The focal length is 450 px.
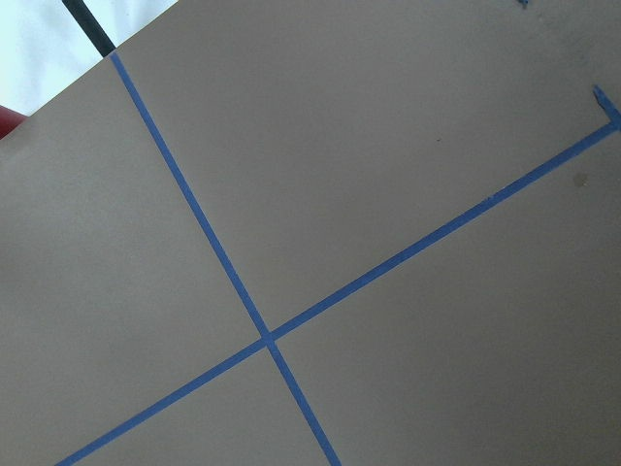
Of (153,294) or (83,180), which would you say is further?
(83,180)

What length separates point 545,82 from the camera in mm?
439

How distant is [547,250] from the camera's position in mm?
424

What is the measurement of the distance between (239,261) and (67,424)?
0.28m

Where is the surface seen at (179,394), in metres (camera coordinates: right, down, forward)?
(-0.144, 0.175, 0.498)

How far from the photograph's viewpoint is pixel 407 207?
45.9 centimetres

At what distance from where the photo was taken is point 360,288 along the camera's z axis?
46.2 cm

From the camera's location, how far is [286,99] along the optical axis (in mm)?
501

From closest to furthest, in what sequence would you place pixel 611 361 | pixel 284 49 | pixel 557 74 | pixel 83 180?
pixel 611 361 → pixel 557 74 → pixel 284 49 → pixel 83 180

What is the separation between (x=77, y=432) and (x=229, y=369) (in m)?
0.20

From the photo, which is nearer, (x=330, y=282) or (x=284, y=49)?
(x=330, y=282)

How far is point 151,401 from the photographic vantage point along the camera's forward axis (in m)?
0.51

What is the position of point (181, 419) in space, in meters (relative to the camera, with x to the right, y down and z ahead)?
(-0.141, 0.202, 0.494)

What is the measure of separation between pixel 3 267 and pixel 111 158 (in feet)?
0.66

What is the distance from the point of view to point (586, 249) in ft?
1.37

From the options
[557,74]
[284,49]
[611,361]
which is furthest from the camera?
[284,49]

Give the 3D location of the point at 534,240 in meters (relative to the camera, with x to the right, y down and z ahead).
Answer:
(0.212, 0.004, 0.428)

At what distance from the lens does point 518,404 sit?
1.371 ft

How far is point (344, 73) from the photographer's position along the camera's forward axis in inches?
19.21

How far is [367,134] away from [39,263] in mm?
428

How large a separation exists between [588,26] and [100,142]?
548mm

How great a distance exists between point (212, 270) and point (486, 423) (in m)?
0.32

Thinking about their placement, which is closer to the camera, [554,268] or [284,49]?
[554,268]
